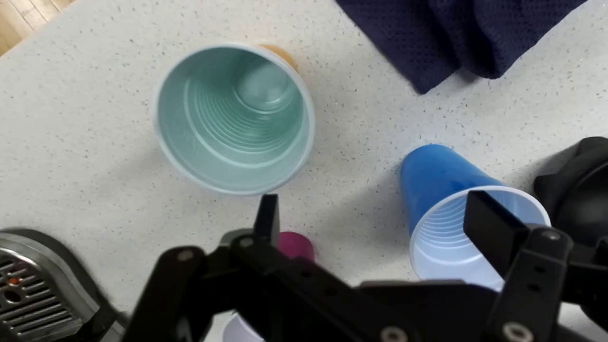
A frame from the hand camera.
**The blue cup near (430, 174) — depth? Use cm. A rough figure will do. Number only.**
27

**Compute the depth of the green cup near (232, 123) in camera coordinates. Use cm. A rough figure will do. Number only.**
27

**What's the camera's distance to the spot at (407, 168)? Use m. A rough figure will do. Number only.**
0.31

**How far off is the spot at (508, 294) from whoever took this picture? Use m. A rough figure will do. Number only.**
0.08

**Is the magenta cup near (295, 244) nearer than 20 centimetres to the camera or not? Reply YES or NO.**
NO

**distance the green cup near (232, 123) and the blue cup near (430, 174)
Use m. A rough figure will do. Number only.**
0.16

